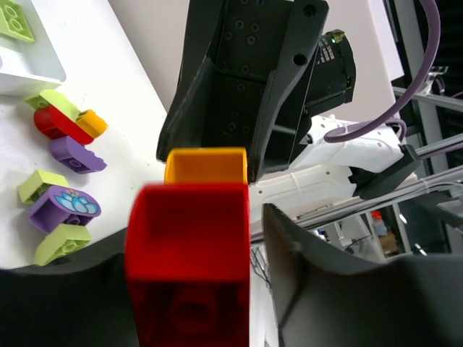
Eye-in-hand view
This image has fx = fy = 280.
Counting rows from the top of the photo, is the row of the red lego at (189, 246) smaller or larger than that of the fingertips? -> Larger.
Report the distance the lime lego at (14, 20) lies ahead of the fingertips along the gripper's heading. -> 27.4 cm.
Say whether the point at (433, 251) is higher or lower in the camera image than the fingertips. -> Lower.
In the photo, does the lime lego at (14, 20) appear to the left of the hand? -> Yes.
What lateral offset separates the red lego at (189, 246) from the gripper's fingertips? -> 0.7 cm to the left.
